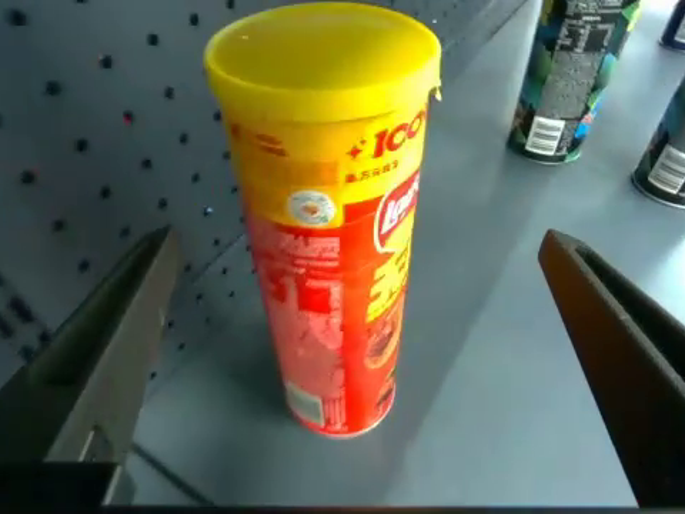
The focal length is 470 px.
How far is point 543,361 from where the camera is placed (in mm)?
295

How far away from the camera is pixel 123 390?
87 mm

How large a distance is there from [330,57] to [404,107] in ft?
0.08

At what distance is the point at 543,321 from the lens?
31.6 cm

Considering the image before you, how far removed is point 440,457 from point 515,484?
0.131 ft

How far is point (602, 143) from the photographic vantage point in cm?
46.4

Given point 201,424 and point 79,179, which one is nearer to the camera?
point 79,179

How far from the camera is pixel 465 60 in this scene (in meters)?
0.59

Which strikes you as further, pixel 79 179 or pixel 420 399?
pixel 420 399

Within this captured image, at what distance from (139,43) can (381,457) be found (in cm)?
24.1

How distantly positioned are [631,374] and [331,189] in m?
0.09

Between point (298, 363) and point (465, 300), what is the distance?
0.523 feet

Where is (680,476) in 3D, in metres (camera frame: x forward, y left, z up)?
(0.077, -0.055, -0.036)

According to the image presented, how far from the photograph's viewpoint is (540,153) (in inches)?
17.05

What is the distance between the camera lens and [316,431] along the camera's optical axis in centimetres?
27.0

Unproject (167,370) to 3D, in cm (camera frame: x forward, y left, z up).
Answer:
(29.0, 11.0, -7.2)

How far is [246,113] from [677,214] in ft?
1.28

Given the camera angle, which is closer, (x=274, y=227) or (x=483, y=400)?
(x=274, y=227)

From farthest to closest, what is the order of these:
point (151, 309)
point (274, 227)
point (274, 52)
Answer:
point (274, 227)
point (274, 52)
point (151, 309)

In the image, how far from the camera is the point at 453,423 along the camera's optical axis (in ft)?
0.89

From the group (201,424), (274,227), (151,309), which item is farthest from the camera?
(201,424)

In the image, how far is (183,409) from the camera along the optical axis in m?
0.28

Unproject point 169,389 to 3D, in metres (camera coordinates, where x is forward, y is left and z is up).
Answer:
(0.293, 0.110, -0.084)
